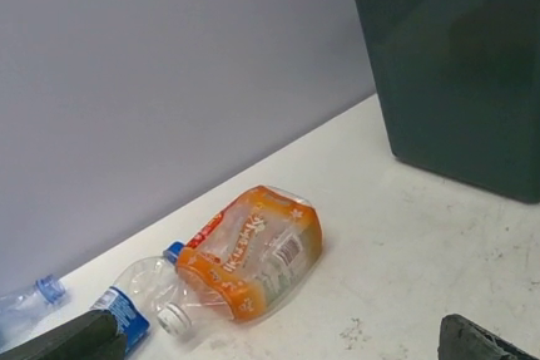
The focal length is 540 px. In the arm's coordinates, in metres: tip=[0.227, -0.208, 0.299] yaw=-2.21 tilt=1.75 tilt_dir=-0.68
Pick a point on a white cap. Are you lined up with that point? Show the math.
White cap: at (174, 320)
Going straight down, the gripper lands: below the image
Offset right in the image ≈ -0.171 m
Offset up in the image ≈ 0.258 m
Image right, in the arm's axes = (cos(yaw), sin(yaw)) = (cos(-2.21), sin(-2.21)) = (-0.597, -0.803)
Image up, in the arm's axes = (-sin(yaw), cos(yaw)) = (0.803, -0.597)
Move = offset right * image right + offset up * image up = -0.171 * (-0.597, -0.803) + 0.258 * (0.803, -0.597) = (0.309, -0.017) m
Goal = tip + move = (0.227, -0.208) + (0.309, -0.017) = (0.536, -0.225) m
Length of the move = sqrt(0.309^2 + (-0.017)^2) = 0.309 m
Lined up (within 0.02 m)? 0.309 >= 0.02, so no
